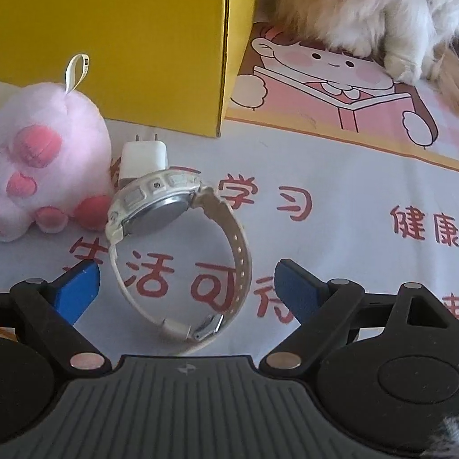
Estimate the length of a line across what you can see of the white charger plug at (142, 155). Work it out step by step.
Physical size ≈ 3.0 cm
Opposite edges: (119, 165), (165, 146)
Apparent size = √((165 - 119)² + (165 - 146)²) = 50 px
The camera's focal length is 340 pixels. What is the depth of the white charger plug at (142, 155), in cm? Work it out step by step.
Depth = focal length · physical size / apparent size = 340 · 3.0 / 50 = 20.4 cm
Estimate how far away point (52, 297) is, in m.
0.095
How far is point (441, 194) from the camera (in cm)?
20.3
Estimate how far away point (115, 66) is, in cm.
20.4
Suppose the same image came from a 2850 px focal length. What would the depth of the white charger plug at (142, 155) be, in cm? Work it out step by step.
Depth = focal length · physical size / apparent size = 2850 · 3.0 / 50 = 171.0 cm
